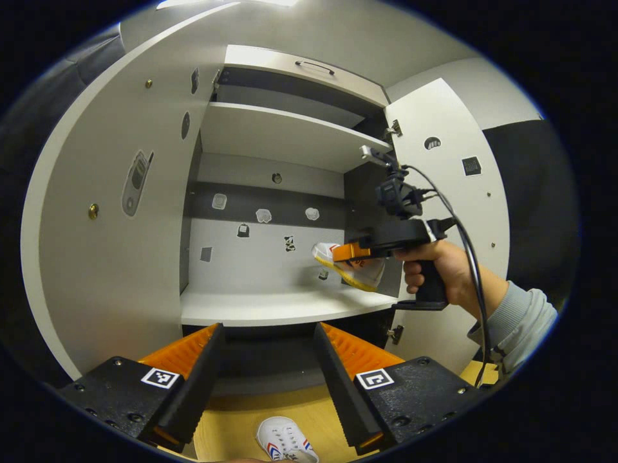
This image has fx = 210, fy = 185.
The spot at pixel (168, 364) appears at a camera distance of 2.6 inches.
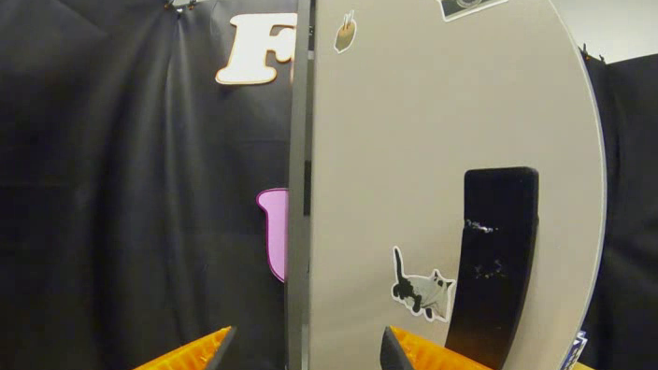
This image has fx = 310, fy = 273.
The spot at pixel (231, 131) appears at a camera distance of 30.3 inches.
